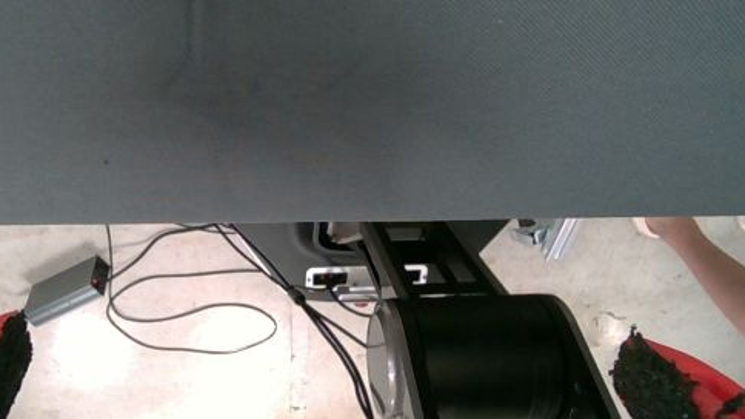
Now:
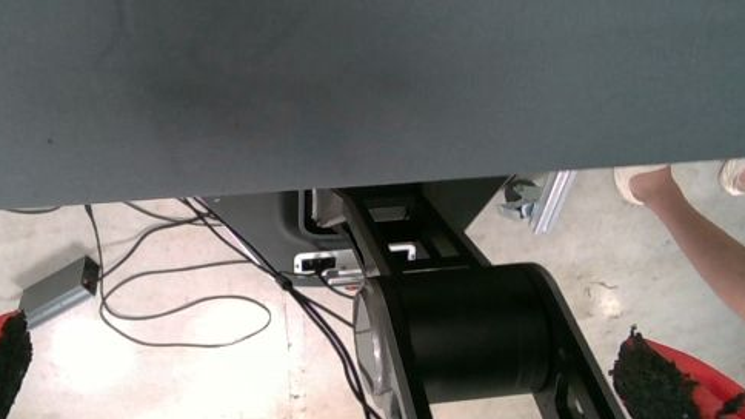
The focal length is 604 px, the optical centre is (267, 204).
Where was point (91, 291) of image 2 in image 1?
[100, 291]
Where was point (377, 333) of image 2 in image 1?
[393, 356]
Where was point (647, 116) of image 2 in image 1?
[693, 169]
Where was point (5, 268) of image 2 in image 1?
[16, 263]
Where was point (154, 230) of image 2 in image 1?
[166, 234]
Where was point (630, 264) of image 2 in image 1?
[639, 295]
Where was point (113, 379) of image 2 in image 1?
[114, 380]
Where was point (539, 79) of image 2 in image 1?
[590, 129]
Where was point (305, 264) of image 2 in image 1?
[317, 278]
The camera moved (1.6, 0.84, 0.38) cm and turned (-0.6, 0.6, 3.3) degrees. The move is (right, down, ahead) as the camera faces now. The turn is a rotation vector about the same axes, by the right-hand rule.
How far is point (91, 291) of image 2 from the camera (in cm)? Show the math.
Match in image 1: (100, 291)
Lens distortion: small
Without the rotation = (100, 291) rotated by (0.6, -0.6, -3.3) degrees = (99, 294)
Disparity in x = 99 − 91 = 8 px, too small to triangulate
Depth ≈ 143.7 cm
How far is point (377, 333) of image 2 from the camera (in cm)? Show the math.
Match in image 1: (393, 356)
Lens distortion: small
Without the rotation = (393, 356) rotated by (0.6, -0.6, -3.3) degrees = (394, 342)
Disparity in x = 394 − 377 = 17 px
Pixels from centre = 394 − 267 = 127 px
Depth = (focal length × move right − pixels from centre × move ahead) / disparity = (604 × 1.6 − 127 × 0.38) / 17 = (966.4 − 48.26) / 17 = 918.14 / 17 = 54.0 cm
